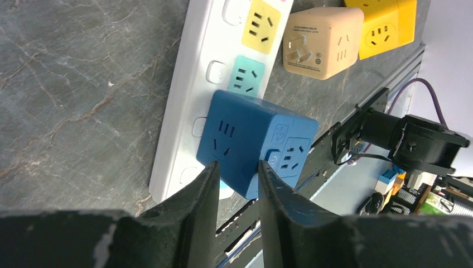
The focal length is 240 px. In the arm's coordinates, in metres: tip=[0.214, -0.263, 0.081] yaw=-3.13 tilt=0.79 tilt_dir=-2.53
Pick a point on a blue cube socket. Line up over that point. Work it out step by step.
Blue cube socket: at (255, 130)
Spot straight below the gripper: (198, 138)
Gap right in the image ≈ 0.015 m
Gap up in the image ≈ 0.019 m
Image right, in the arm's axes = (cos(yaw), sin(yaw)) = (cos(-3.13), sin(-3.13)) = (-1.000, -0.012)
Image up, in the arm's axes = (-sin(yaw), cos(yaw)) = (0.012, -1.000)
Move = gap right × image right + gap up × image up = 0.015 × (-1.000, -0.012) + 0.019 × (0.012, -1.000) = (-0.015, -0.019) m
Target = tip + move = (0.214, -0.263) + (-0.015, -0.019) = (0.199, -0.282) m
Length of the move = √((-0.015)² + (-0.019)²) = 0.024 m
Lined up already (within 0.02 m)? 0.024 ≥ 0.02, so no
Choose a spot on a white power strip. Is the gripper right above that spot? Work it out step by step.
White power strip: at (211, 48)
Spot straight below the gripper: (198, 138)
Gap right in the image ≈ 0.017 m
Gap up in the image ≈ 0.063 m
Image right, in the arm's axes = (cos(yaw), sin(yaw)) = (cos(-3.13), sin(-3.13)) = (-1.000, -0.012)
Image up, in the arm's axes = (-sin(yaw), cos(yaw)) = (0.012, -1.000)
Move = gap right × image right + gap up × image up = 0.017 × (-1.000, -0.012) + 0.063 × (0.012, -1.000) = (-0.016, -0.063) m
Target = tip + move = (0.214, -0.263) + (-0.016, -0.063) = (0.198, -0.326) m
Length of the move = √((-0.016)² + (-0.063)²) = 0.065 m
Lined up (within 0.02 m)? 0.065 ≥ 0.02, so no
